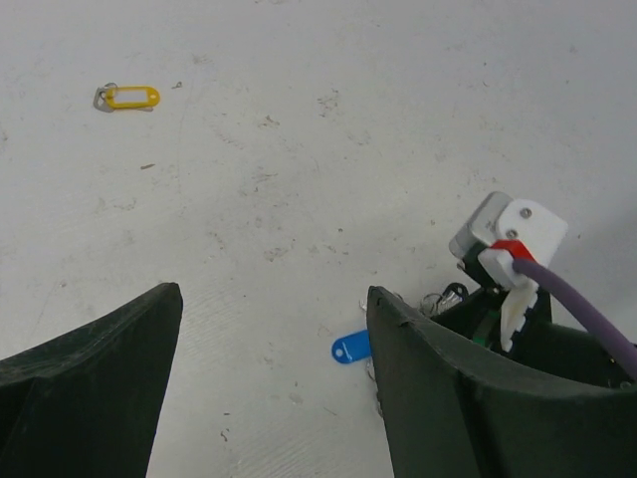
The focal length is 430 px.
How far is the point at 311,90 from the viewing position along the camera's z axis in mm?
444

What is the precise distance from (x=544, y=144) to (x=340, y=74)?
238 mm

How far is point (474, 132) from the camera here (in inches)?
18.68

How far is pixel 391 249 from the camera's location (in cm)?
40.7

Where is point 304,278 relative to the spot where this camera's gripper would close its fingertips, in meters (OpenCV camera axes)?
(0.003, 0.016, 0.230)

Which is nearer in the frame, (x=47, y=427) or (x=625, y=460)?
(x=625, y=460)

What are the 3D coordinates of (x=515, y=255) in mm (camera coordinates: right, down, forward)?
(96, 8, 218)

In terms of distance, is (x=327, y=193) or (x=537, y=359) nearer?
(x=537, y=359)

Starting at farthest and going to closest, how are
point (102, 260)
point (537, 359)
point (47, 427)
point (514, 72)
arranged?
point (514, 72) → point (102, 260) → point (537, 359) → point (47, 427)

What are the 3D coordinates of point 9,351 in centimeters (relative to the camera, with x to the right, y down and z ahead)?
(-23.4, 8.5, 30.6)

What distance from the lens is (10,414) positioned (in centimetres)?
5.7

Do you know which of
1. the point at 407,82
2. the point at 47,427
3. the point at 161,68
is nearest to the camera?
the point at 47,427

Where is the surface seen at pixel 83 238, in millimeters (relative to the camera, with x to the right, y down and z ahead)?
(-197, 0, 345)

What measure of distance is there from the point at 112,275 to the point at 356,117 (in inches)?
11.00

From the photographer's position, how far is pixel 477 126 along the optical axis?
0.478m

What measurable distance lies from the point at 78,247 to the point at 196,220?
0.100 metres

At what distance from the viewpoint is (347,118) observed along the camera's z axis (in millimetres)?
444

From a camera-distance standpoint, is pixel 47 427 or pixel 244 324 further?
pixel 244 324

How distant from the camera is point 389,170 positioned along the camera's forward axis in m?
0.435

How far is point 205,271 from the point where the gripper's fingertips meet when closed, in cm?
22.7

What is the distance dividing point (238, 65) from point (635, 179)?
455 mm

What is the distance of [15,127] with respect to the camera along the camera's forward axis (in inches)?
14.20

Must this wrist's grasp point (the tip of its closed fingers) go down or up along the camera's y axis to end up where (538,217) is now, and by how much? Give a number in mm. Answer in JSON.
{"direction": "up", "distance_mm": 30}

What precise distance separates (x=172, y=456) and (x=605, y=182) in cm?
51.2

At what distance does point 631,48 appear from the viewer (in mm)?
575

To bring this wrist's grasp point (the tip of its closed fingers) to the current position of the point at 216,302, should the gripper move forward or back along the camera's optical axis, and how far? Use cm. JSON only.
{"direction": "forward", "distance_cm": 20.6}
